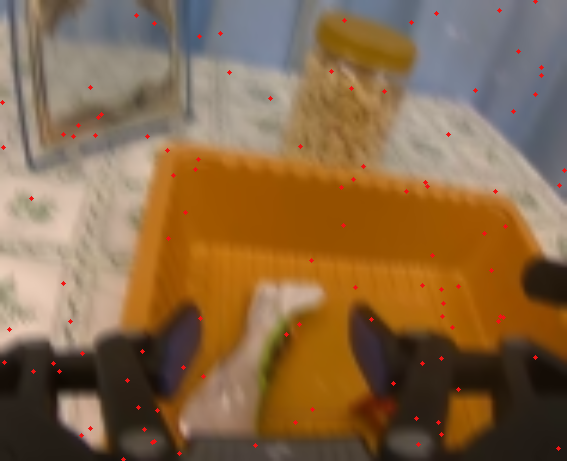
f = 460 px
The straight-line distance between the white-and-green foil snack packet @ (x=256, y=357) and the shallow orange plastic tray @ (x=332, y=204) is 128 millimeters.
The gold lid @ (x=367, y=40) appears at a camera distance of 342 millimeters.
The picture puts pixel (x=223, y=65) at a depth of 588 millimeters.
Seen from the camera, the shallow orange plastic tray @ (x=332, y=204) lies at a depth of 308 millimeters.
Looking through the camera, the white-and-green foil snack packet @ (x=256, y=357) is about 222 millimeters away.
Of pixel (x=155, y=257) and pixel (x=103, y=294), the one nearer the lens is pixel (x=155, y=257).
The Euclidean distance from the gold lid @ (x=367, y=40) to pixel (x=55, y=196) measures 274 millimeters.
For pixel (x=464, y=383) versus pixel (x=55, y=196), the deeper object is pixel (x=55, y=196).
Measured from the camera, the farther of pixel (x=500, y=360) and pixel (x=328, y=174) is pixel (x=328, y=174).
